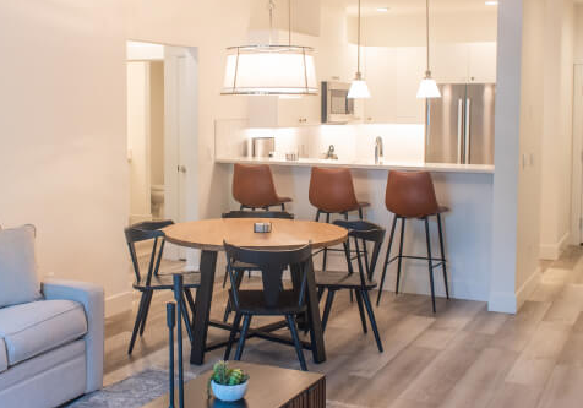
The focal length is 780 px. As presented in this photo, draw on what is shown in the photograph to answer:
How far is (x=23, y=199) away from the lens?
4.88 meters

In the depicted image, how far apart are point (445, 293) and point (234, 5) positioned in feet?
10.8

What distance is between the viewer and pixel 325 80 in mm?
8890

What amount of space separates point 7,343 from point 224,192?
12.8 feet

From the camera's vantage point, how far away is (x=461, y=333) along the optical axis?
5513 millimetres

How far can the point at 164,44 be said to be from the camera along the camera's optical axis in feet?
21.0

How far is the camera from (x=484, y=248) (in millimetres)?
6424

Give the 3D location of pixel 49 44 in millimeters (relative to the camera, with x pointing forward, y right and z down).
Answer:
(5027, -1594, -1049)

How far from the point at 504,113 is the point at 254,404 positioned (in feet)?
12.2

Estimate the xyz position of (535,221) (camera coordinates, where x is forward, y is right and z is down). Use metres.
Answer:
(7.05, 2.16, 0.15)

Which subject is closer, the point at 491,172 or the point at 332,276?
the point at 332,276

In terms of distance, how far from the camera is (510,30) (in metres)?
5.91

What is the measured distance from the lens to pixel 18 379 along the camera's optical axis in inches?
147

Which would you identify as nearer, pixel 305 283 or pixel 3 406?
pixel 3 406

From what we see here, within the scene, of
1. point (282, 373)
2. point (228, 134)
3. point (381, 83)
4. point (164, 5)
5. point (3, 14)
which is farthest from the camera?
point (381, 83)

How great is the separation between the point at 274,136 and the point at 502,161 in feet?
9.08

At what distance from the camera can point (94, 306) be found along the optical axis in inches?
167

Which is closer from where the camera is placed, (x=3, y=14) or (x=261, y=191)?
(x=3, y=14)

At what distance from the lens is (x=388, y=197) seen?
6210 mm

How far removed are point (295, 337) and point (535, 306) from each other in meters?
2.60

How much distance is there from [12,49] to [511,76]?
3.60 meters

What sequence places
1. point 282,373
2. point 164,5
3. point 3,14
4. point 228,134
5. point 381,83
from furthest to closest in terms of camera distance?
point 381,83 → point 228,134 → point 164,5 → point 3,14 → point 282,373

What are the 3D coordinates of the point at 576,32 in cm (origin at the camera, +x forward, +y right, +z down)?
(895, 322, -195)
